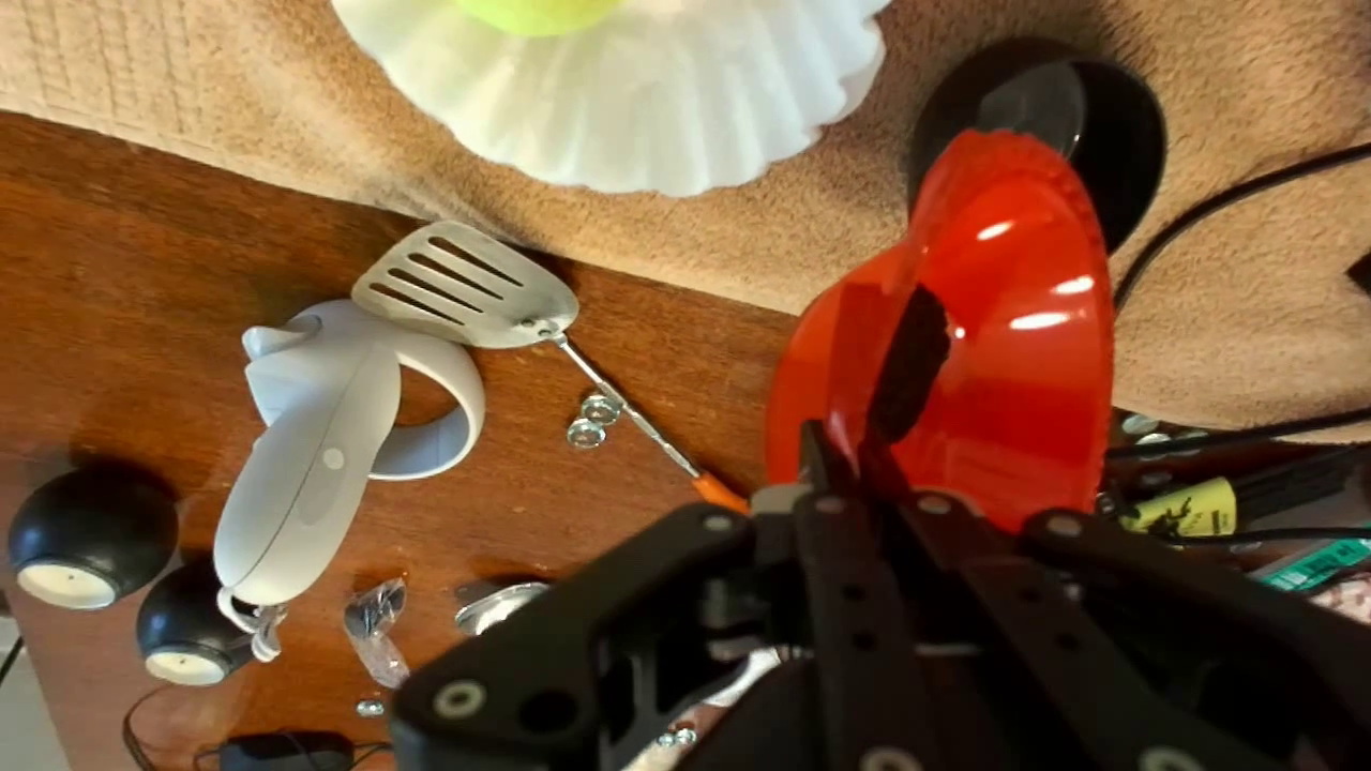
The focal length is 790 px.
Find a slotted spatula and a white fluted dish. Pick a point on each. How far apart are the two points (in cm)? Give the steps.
Slotted spatula: pixel (450, 285), depth ≈ 30.5 cm
White fluted dish: pixel (664, 100), depth ≈ 24.4 cm
Offset in the image plane ≈ 9.9 cm
Depth offset = 30.5 − 24.4 = 6.1 cm
Total distance = √(offset in the image plane² + depth offset²) = √(9.9² + 6.1²) = 11.6 cm
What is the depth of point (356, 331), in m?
0.321
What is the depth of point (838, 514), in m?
0.124
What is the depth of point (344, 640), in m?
0.570
